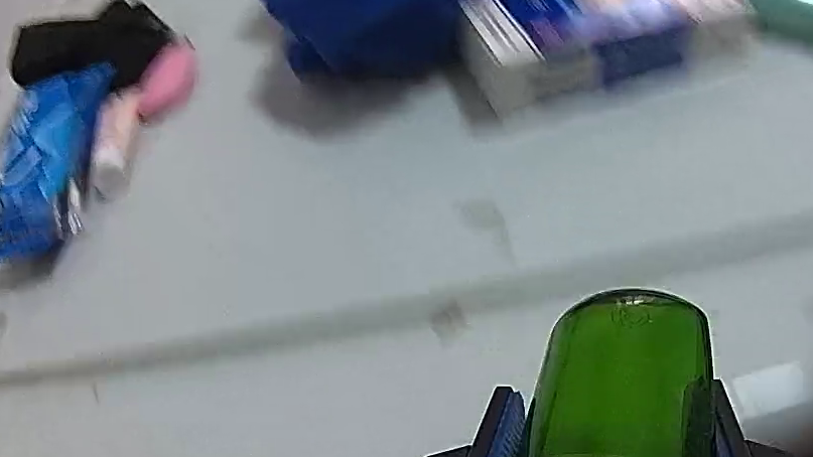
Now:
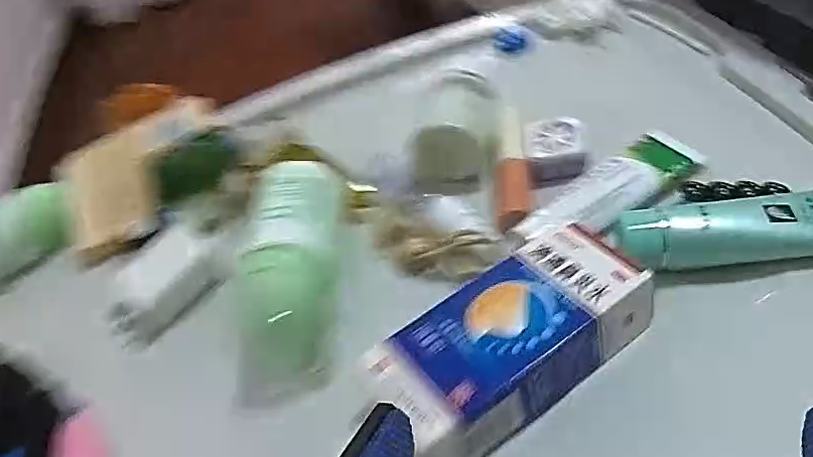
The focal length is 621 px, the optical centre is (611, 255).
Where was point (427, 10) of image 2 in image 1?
out of view
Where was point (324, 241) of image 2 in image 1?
out of view
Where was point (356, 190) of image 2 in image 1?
out of view
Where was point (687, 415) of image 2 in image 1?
[755, 130]
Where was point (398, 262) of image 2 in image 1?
out of view
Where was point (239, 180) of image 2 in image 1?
out of view
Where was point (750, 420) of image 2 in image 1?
out of view
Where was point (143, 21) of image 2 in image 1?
out of view
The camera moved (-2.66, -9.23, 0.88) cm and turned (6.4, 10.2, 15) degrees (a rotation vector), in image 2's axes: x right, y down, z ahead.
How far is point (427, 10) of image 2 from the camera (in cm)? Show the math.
Match in image 1: out of view, so can't triangulate
Depth by eye ≈ 129.7 cm
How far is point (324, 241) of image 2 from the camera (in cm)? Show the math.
Match in image 1: out of view, so can't triangulate
Depth by eye ≈ 25.3 cm
